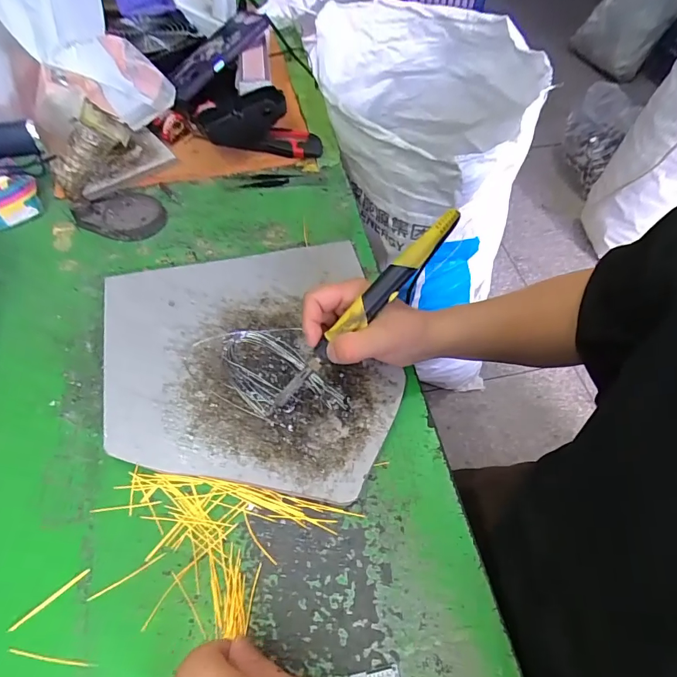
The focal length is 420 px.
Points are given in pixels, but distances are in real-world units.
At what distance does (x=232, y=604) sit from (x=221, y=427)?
0.135 metres

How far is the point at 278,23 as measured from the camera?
0.806 meters

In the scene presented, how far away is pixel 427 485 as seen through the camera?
0.327 meters

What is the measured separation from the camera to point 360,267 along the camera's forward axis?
47.3 centimetres

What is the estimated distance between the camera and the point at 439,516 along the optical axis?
0.312 m

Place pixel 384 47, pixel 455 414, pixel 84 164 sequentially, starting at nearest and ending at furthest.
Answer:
pixel 84 164 → pixel 384 47 → pixel 455 414

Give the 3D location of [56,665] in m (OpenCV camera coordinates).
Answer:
(-0.184, 0.217, 0.260)

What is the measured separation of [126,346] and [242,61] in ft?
1.398

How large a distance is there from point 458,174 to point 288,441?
0.379 m

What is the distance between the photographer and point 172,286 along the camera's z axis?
17.67 inches

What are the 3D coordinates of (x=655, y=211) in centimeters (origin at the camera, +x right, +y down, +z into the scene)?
(97.8, -37.3, 129.3)

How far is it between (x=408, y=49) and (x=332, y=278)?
537 mm

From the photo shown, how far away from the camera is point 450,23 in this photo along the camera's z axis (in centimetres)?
72.2

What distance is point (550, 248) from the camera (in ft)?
5.093

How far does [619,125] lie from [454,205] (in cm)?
137.5

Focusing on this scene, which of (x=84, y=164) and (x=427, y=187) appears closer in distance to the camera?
(x=84, y=164)

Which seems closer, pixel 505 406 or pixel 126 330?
pixel 126 330

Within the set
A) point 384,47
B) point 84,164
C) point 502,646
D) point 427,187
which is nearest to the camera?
point 502,646

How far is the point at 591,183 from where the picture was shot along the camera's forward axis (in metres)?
1.612

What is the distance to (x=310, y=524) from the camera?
31.1 centimetres

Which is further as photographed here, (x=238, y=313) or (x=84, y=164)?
(x=84, y=164)

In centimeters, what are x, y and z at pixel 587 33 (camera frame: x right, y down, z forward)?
(122.0, -143.6, 219.3)

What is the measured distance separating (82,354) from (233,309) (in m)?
0.145
